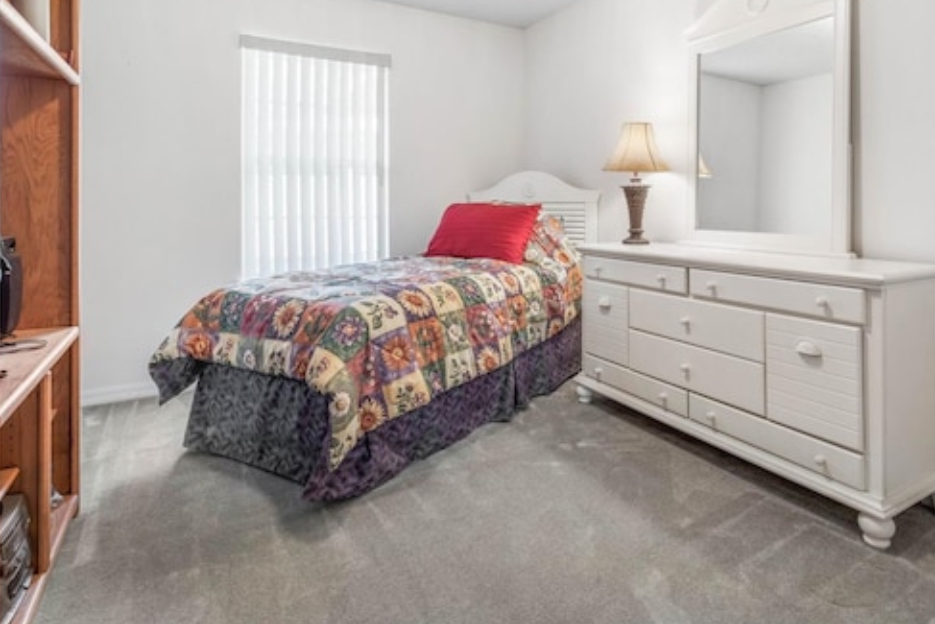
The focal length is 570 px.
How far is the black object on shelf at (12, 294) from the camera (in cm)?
151.8
